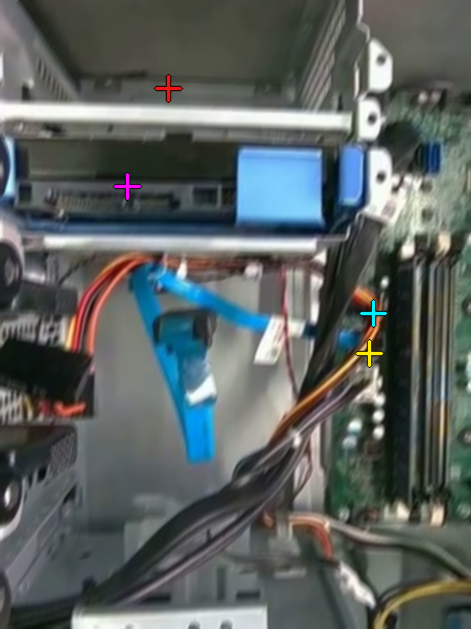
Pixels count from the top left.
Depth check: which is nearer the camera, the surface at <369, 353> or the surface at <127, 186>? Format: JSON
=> {"answer": "surface at <127, 186>"}
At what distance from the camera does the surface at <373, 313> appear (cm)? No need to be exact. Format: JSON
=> {"answer_cm": 30}
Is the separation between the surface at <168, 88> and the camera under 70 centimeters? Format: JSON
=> {"answer": true}
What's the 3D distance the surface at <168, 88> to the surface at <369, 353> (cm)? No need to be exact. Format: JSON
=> {"answer_cm": 18}
